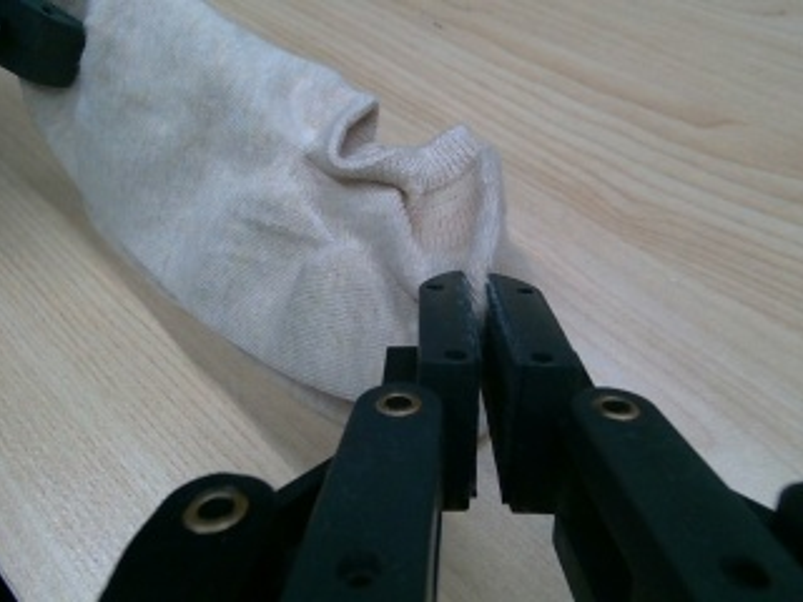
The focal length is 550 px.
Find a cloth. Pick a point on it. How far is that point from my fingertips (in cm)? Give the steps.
Where the fingertips would meet: pixel (473, 332), depth ≈ 11.2 cm
Cloth: pixel (289, 221), depth ≈ 13.6 cm
Ahead = object depth − fingertip depth = 13.6 − 11.2 = 2.4 cm
Right of the fingertips ≈ -4.4 cm
Down from the fingertips ≈ -2.6 cm
Total distance = √(ahead² + right² + down²) = √(2.4² + (-4.4)² + (-2.6)²) = 5.6 cm
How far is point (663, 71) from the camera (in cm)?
23.3
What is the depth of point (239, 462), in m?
0.139
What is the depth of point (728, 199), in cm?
18.9
